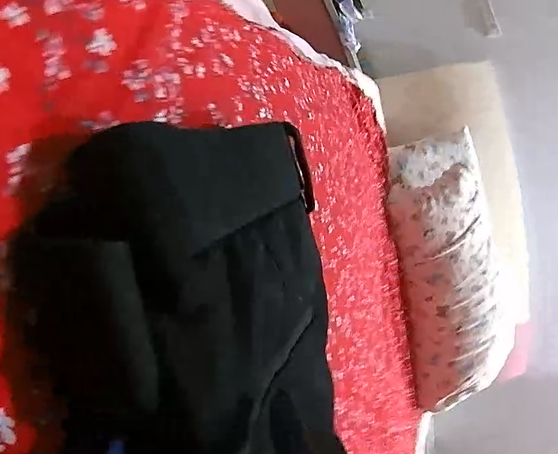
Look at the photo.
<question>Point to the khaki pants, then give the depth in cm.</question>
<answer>khaki pants not visible</answer>
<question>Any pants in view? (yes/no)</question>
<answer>yes</answer>
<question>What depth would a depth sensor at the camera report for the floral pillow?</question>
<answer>105.3 cm</answer>
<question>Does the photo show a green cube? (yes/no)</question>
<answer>no</answer>
